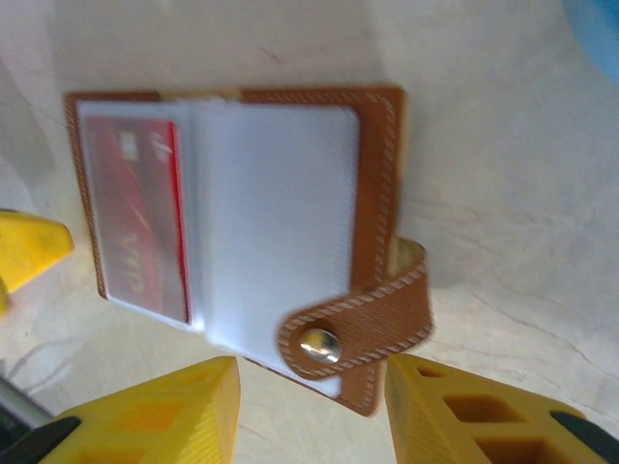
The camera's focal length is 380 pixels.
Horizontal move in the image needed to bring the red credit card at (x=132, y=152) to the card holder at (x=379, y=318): right.
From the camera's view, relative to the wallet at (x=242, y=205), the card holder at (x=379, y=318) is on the right.
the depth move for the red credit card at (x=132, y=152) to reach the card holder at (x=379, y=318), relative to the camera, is closer
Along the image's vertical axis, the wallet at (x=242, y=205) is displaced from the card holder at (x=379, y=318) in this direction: up.
